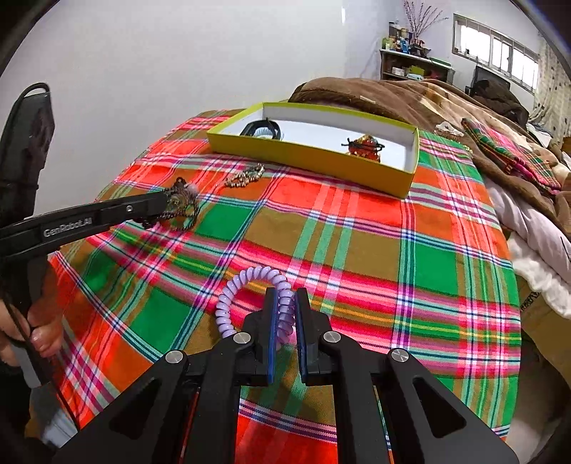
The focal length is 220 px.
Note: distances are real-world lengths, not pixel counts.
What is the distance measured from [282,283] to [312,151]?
0.500ft

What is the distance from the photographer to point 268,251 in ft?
0.566

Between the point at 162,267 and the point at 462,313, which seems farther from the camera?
the point at 162,267

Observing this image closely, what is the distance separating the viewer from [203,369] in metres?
0.063

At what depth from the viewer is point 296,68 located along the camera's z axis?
103.2 centimetres

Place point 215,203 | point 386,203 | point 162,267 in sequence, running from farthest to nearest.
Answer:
point 215,203, point 386,203, point 162,267

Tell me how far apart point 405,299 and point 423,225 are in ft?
0.265

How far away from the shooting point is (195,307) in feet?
0.476

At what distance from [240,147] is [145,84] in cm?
75.9

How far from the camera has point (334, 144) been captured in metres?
0.277

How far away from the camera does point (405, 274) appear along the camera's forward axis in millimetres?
148

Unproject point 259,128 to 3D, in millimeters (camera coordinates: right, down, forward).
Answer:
(-37, -171, 305)

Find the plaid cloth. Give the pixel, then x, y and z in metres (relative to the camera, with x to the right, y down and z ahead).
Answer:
(357, 232), at (0.062, -0.006, 0.178)

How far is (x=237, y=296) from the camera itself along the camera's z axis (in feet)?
0.487

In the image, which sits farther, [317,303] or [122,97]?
[122,97]

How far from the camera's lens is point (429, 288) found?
137 millimetres

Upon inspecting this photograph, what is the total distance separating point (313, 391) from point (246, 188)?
199 mm

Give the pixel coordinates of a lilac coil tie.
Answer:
(246, 282)

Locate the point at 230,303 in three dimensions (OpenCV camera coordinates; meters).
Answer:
(-0.034, 0.041, 0.132)
